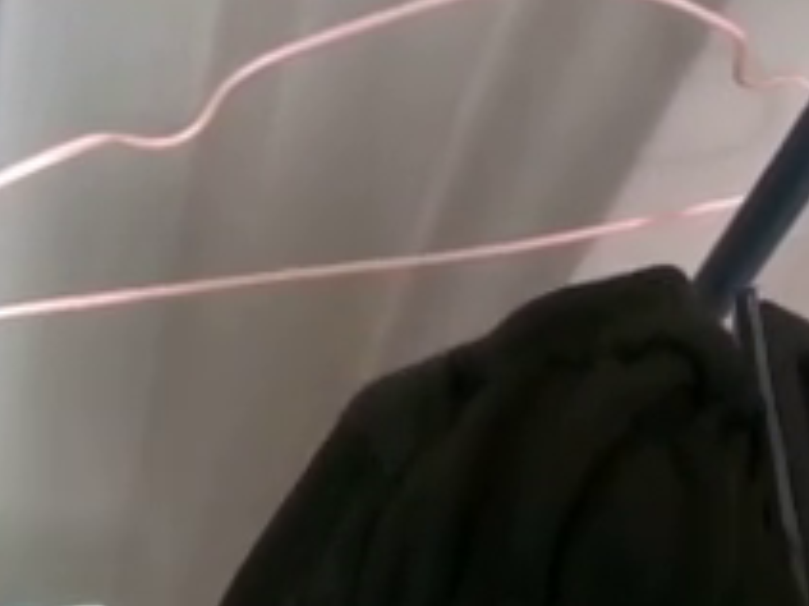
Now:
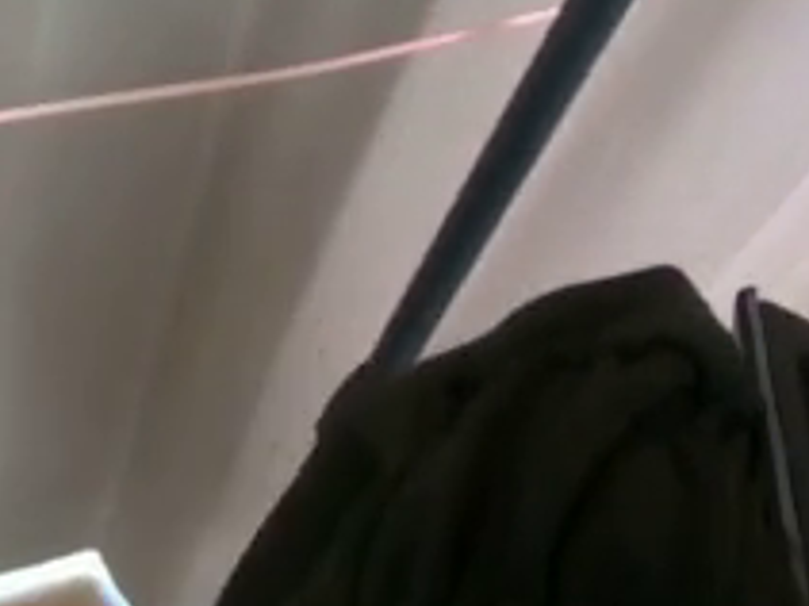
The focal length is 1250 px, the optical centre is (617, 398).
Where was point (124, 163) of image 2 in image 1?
[321, 325]
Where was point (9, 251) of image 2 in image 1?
[209, 400]
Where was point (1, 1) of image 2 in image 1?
[230, 179]
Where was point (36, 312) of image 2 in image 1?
[226, 457]
